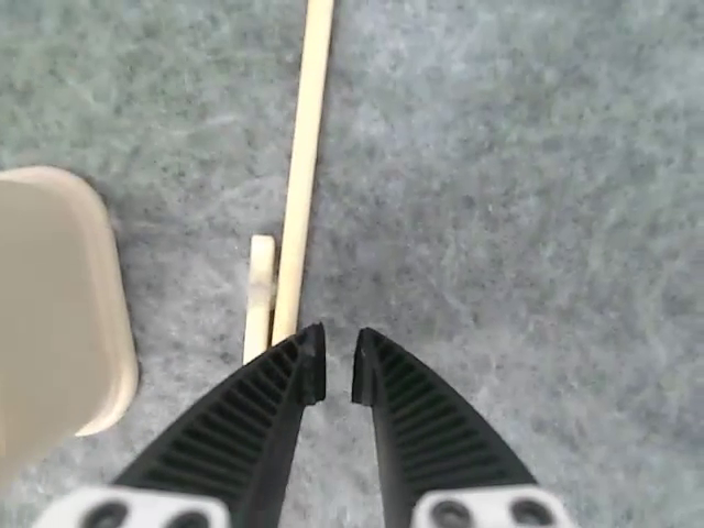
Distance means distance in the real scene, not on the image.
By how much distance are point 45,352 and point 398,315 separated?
3.20 inches

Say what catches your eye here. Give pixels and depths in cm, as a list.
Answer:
- long chopstick (303, 165): 12.4 cm

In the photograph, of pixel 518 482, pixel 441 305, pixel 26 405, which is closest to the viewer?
pixel 518 482

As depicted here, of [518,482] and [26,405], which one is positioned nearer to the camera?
[518,482]

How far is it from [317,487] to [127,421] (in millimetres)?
56

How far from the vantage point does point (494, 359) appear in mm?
127

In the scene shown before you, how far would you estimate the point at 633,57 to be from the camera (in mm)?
115

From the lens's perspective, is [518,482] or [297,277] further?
[297,277]

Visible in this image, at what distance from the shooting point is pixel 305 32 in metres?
0.12

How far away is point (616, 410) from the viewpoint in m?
0.13

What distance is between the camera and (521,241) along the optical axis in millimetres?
123

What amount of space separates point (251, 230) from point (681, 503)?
0.434 feet

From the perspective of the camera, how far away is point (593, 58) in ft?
0.38

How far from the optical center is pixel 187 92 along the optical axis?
126mm

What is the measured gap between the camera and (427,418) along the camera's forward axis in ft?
0.31

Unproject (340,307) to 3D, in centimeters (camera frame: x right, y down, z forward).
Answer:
(-0.6, 1.1, 12.9)

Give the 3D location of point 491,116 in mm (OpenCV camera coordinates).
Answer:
(31, -36, 120)

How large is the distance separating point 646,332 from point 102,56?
15.3 centimetres
